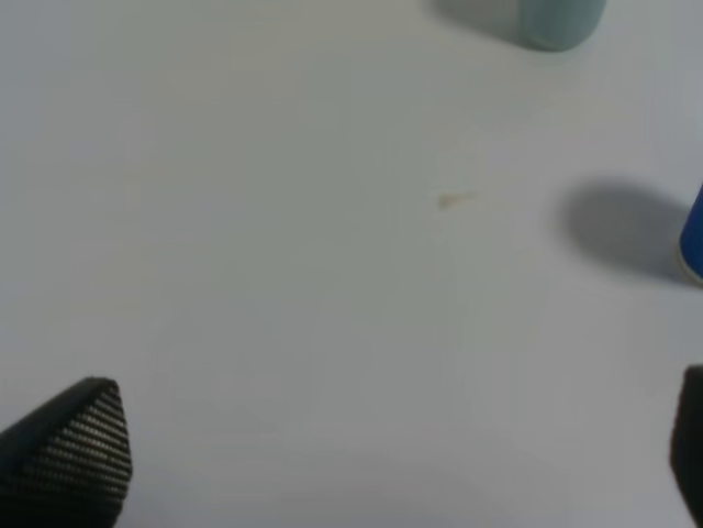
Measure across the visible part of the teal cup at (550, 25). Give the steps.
True size ≈ 5.5 cm
Edges: (521, 25), (597, 25)
Size in the image = 597 − 521 = 76 px
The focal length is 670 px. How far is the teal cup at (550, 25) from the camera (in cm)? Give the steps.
Depth = focal length × true size ÷ size in the image = 670 × 5.5 ÷ 76 = 48.5 cm
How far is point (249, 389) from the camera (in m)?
0.37
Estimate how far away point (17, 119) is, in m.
0.51
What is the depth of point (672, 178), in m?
0.44
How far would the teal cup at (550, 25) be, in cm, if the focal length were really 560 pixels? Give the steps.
Depth = focal length × true size ÷ size in the image = 560 × 5.5 ÷ 76 = 40.5 cm
